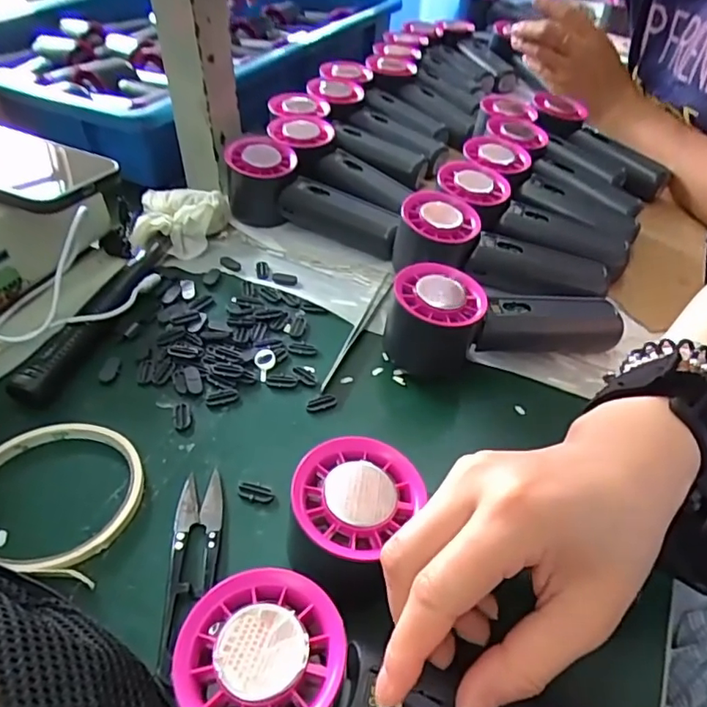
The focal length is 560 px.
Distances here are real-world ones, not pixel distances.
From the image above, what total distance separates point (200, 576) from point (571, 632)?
0.162 meters

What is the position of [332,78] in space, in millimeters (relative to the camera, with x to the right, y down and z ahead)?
(-22, -292, 598)

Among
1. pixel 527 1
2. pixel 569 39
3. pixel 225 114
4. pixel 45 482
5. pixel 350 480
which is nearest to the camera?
pixel 350 480

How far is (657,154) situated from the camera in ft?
1.781

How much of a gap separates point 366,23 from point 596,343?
634 mm

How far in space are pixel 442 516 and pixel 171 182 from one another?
17.49 inches

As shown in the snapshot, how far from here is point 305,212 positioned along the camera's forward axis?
45.7cm

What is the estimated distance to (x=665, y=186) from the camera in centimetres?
53.1

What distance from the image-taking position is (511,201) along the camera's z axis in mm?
434

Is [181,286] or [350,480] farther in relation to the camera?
[181,286]

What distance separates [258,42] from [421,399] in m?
0.612

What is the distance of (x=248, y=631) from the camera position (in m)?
0.197

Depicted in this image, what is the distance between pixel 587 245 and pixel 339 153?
221 mm

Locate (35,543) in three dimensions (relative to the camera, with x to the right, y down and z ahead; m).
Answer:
(-0.153, 0.092, 0.274)

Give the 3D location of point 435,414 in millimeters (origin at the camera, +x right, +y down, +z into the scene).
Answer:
(51, 38, 348)

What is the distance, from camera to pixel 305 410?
338 mm

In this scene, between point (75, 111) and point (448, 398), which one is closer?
point (448, 398)

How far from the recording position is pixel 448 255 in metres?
0.409

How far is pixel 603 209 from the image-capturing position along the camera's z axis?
0.456 metres

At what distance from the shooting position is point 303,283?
16.77 inches

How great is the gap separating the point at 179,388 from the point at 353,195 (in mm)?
213

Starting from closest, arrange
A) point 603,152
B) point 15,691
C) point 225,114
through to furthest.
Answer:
point 15,691 < point 225,114 < point 603,152
